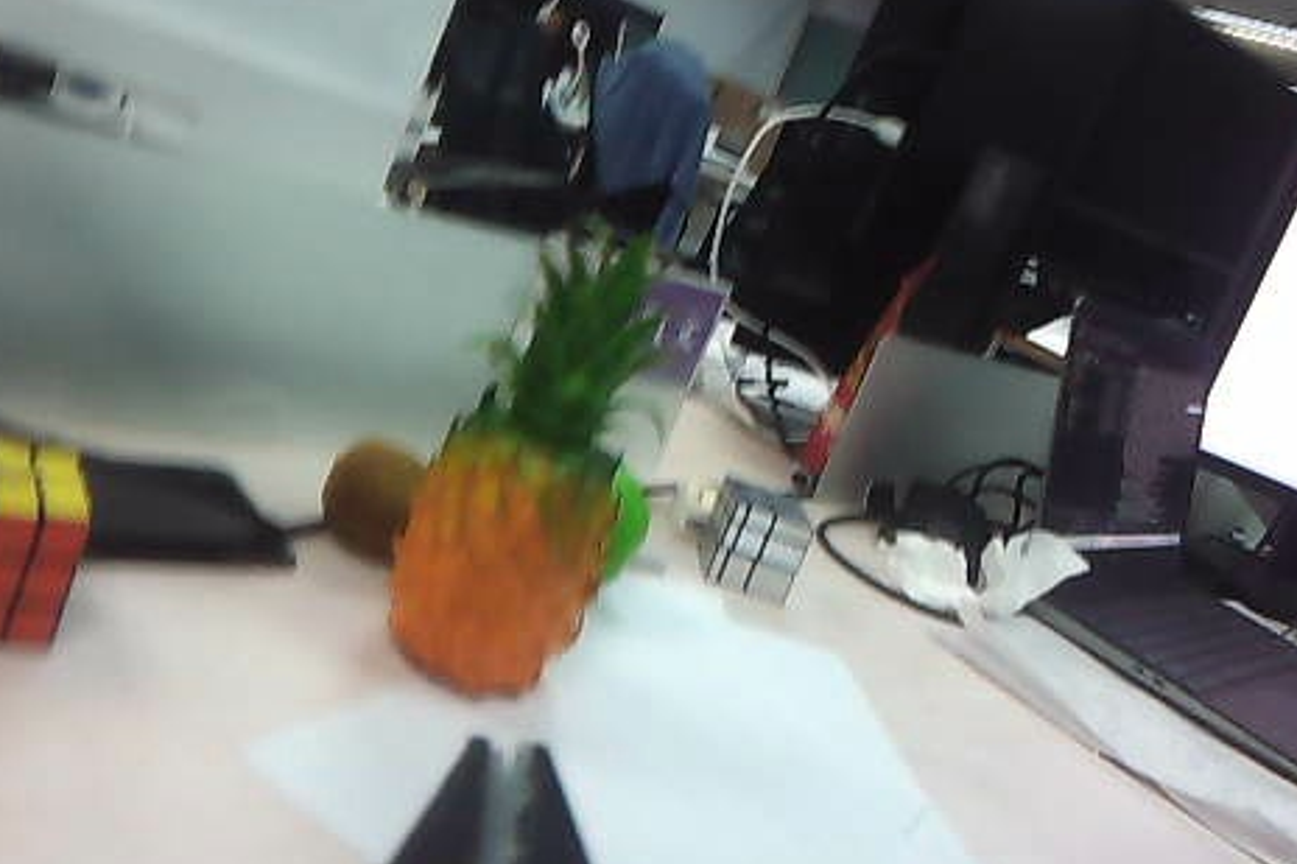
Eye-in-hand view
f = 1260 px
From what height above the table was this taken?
About 31.3 cm
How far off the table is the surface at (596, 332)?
About 17.6 cm
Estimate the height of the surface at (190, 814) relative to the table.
About 0.0 cm
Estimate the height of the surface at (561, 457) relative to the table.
About 11.9 cm
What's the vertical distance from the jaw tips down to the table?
About 26.0 cm
